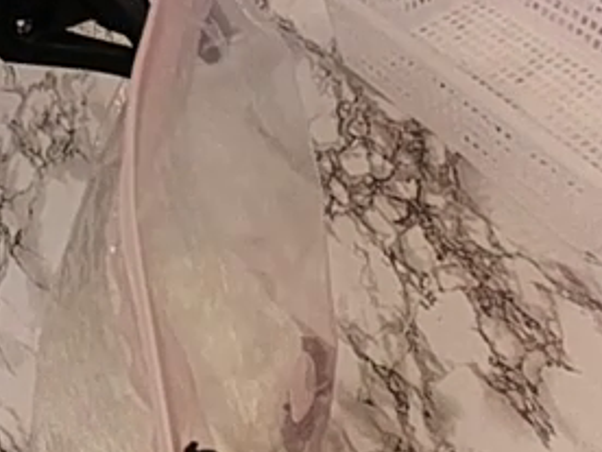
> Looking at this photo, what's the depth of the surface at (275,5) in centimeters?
As far as I can tell, the surface at (275,5) is 71.2 cm from the camera.
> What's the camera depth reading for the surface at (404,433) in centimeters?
The estimated depth of the surface at (404,433) from the camera is 43.8 cm.
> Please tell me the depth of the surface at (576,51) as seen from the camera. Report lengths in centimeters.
The estimated depth of the surface at (576,51) from the camera is 66.1 cm.
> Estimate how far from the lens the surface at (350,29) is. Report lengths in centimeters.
The distance from the camera to the surface at (350,29) comes out to 57.7 cm.
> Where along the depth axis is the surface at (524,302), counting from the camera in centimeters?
Looking through the camera, the surface at (524,302) is about 49.9 cm away.
